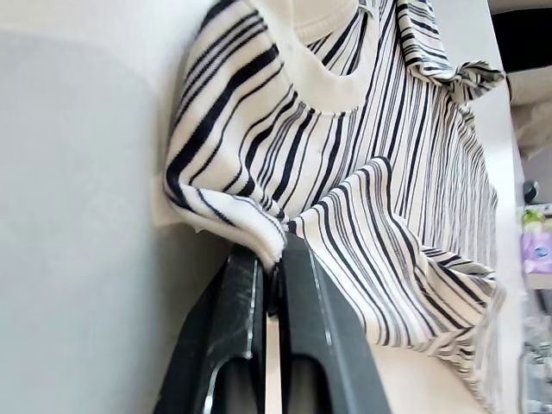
Prompt: closer to camera: the surface at (327, 279) or the surface at (329, 60)? Tell me briefly.
Response: The surface at (327, 279) is closer to the camera.

Prompt: is the camera less than 4 cm away from the surface at (297, 283)
Response: no

Prompt: Check: the surface at (396, 97) nearer than 10 cm to camera?
Response: no

Prompt: i need the depth for the surface at (304, 219)
In centimetres, please. Tell me briefly.
Response: Maybe 11.2 cm.

Prompt: which one closer to camera, the surface at (256, 252) or the surface at (284, 166)? Tell me briefly.
Response: The surface at (256, 252).

